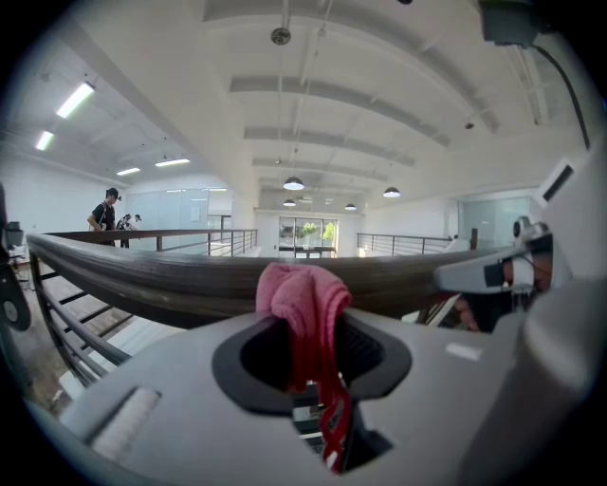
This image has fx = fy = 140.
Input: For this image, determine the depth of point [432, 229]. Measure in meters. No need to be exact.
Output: Around 3.64 meters
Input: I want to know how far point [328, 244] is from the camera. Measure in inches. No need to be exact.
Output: Around 302 inches
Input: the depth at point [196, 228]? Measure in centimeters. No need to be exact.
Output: Around 403 centimeters
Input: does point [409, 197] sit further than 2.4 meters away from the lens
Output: Yep
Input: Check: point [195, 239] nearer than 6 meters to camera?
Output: Yep
